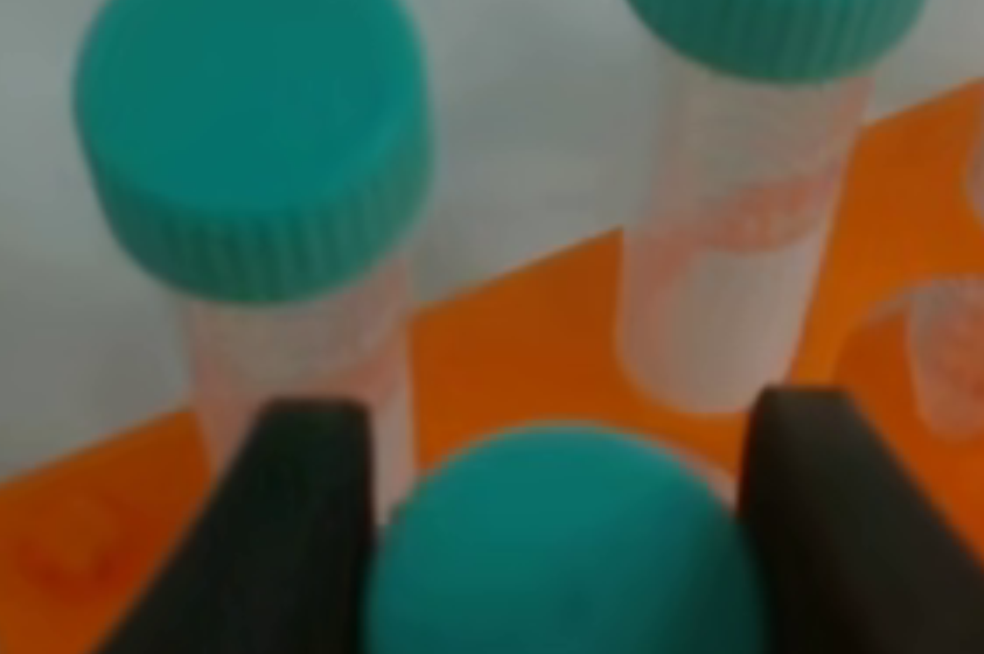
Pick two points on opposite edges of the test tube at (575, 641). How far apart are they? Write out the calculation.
Real size ~ 1.9 cm
Endpoints: (365, 641), (765, 641)
Apparent size = 765 - 365 = 400 px
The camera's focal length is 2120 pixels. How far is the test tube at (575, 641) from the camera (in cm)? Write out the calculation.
Depth = focal length * real size / apparent size = 2120 * 1.9 / 400 = 10.1 cm
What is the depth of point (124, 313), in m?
0.27
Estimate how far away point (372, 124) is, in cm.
14.1
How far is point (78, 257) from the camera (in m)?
0.28
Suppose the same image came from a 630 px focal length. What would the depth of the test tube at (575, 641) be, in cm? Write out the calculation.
Depth = focal length * real size / apparent size = 630 * 1.9 / 400 = 3.0 cm
